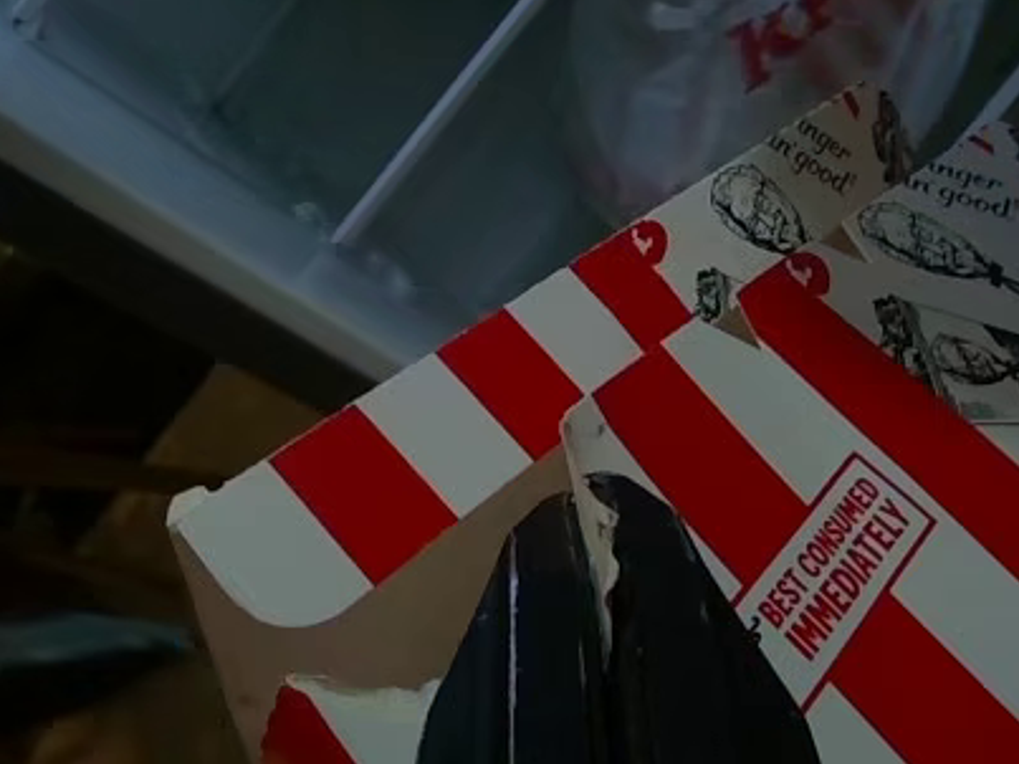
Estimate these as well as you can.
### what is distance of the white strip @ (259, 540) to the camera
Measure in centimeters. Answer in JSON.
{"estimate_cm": 12.0}

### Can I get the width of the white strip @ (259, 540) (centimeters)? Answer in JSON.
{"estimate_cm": 1.3}

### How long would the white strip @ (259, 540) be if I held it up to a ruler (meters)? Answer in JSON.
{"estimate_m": 0.020}

